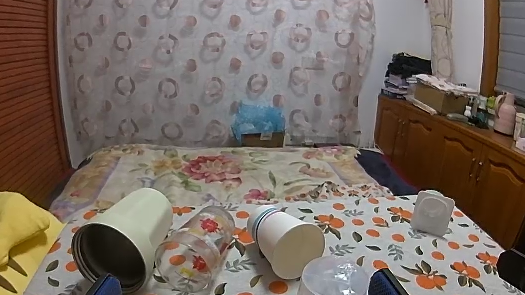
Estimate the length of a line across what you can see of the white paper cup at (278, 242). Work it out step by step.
Physical span ≈ 5.7 cm
Edges: (264, 257), (300, 220)
Span in pixels = √((300 − 264)² + (257 − 220)²) = 52 px
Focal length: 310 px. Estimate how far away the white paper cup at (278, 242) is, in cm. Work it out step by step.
Distance from the camera = focal length × physical span / span in pixels = 310 × 5.7 / 52 = 34.0 cm
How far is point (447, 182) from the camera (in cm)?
152.1
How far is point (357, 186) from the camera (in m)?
1.211
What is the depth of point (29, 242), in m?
0.521
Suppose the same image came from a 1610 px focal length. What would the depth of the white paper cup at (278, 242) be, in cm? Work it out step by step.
Distance from the camera = focal length × physical span / span in pixels = 1610 × 5.7 / 52 = 176.5 cm
